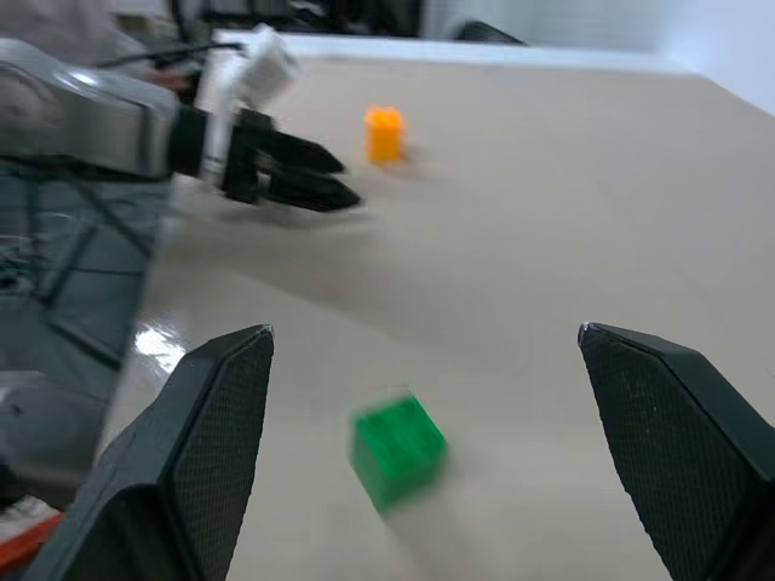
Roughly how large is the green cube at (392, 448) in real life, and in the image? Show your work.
Actual size ~ 4.2 cm
Edge pixels: (354, 471), (434, 425)
Size in the image = sqrt((434 - 354)**2 + (471 - 425)**2) = 92 px
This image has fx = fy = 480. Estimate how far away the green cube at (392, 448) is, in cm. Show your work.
Distance from the camera = focal length * actual size / size in the image = 480 * 4.2 / 92 = 21.9 cm
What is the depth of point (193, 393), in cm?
6.8
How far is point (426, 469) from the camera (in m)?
0.206
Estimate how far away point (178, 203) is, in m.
0.369
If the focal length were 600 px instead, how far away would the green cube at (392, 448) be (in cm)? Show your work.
Distance from the camera = focal length * actual size / size in the image = 600 * 4.2 / 92 = 27.4 cm
